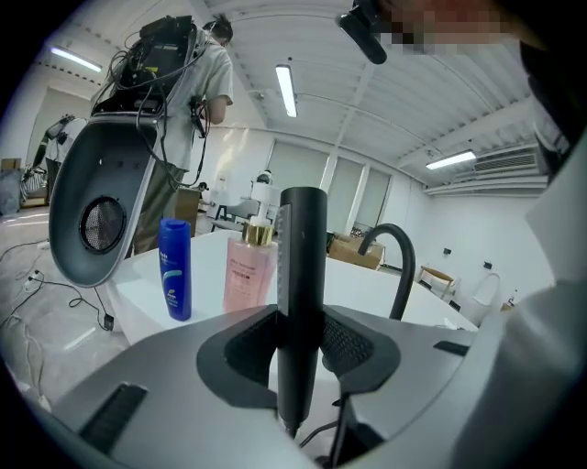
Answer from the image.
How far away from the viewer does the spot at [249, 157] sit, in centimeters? The spot at [249, 157] sits about 343 centimeters away.
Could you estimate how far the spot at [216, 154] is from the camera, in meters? It's about 3.43 meters away.
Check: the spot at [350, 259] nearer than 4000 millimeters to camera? Yes
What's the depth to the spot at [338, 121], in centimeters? That's 241 centimeters.
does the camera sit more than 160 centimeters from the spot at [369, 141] Yes
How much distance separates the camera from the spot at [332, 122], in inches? Roughly 99 inches.
